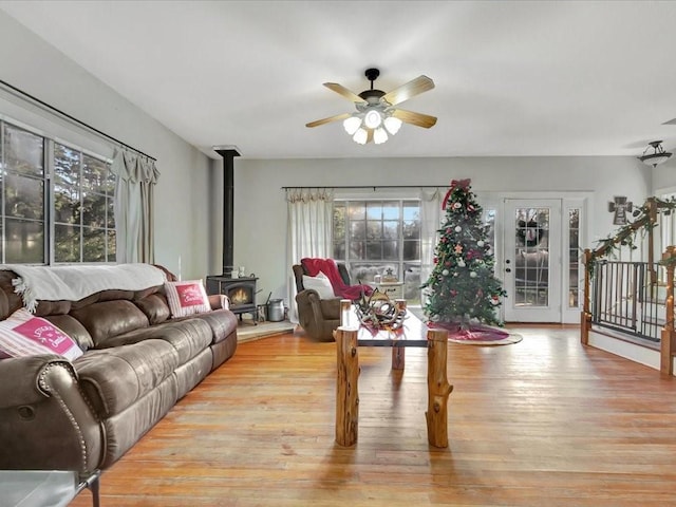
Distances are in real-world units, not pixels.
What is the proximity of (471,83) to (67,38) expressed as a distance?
3.23m

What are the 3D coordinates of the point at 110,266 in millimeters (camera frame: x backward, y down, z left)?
(-3121, 115, 1983)

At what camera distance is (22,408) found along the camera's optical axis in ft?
5.18

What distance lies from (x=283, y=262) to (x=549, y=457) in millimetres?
4468

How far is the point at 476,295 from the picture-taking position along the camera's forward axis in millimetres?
4719

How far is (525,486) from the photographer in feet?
5.51

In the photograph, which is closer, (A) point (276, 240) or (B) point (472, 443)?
(B) point (472, 443)

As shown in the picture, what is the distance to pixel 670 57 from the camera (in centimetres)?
276

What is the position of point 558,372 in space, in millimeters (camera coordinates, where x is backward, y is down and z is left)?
(-3291, 1092, -2023)

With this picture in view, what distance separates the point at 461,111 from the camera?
387 cm

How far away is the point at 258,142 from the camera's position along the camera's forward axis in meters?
4.92

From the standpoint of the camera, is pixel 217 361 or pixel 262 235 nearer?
pixel 217 361

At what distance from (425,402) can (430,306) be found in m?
2.48

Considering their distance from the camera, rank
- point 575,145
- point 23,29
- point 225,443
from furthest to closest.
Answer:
1. point 575,145
2. point 23,29
3. point 225,443

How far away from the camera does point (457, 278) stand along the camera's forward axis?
4.77 meters

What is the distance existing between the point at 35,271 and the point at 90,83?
1.80m

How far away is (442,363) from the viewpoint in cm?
200

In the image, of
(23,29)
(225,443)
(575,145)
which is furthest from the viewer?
(575,145)

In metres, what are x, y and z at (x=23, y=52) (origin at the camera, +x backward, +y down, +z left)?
(-2.51, -1.41, 2.20)

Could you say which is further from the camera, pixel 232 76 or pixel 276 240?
pixel 276 240

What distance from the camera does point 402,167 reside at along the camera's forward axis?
18.7ft

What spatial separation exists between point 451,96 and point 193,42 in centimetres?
233

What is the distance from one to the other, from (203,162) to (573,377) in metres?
5.42
